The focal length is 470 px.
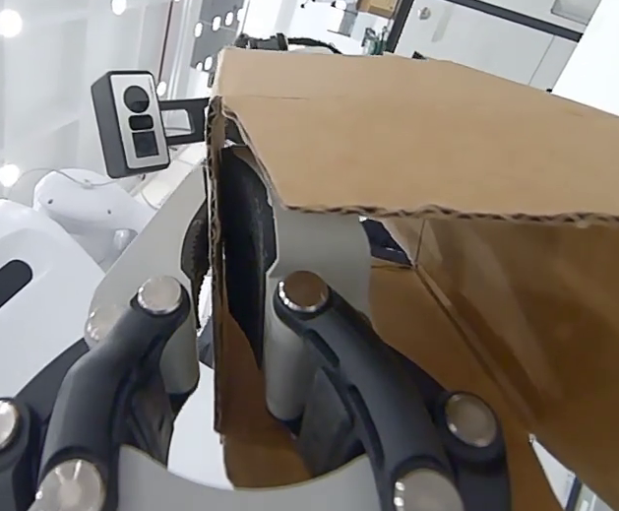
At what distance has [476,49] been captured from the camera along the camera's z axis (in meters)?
0.99

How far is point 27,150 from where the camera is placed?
15.484 feet

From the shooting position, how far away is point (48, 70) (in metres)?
4.61

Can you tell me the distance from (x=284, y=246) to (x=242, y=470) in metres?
0.05

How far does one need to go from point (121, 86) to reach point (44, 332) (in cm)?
20.7

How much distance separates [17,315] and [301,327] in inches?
13.96

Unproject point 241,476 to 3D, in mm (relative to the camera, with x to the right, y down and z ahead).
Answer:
(-16, 49, 112)

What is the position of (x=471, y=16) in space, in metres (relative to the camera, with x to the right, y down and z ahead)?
(0.340, -0.495, 0.954)

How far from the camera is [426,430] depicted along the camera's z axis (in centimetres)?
7.2

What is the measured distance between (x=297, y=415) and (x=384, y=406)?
0.03 m

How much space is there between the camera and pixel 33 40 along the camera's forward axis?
14.153ft

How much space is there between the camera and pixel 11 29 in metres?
4.01

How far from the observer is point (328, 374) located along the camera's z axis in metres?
0.08

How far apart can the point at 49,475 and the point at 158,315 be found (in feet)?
0.10

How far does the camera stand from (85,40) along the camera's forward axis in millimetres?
4943

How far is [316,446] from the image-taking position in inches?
3.49

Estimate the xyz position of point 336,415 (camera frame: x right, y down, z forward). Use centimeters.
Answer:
(0.4, 2.6, 8.1)
